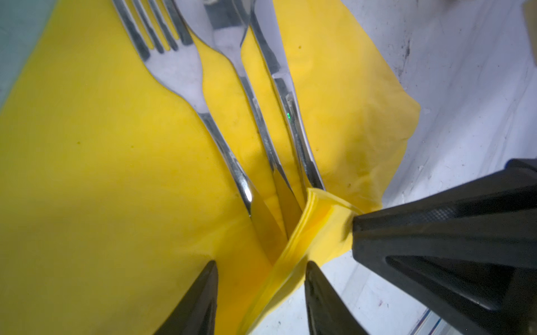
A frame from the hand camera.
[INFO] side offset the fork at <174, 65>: 0.038 m to the left.
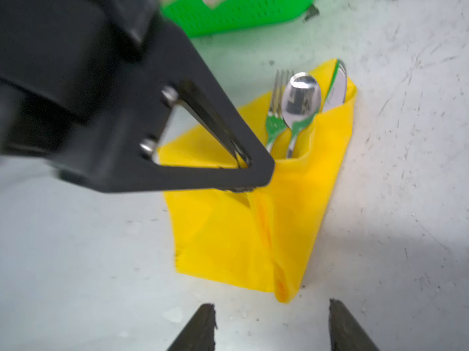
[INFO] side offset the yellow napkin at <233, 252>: 0.025 m to the left.
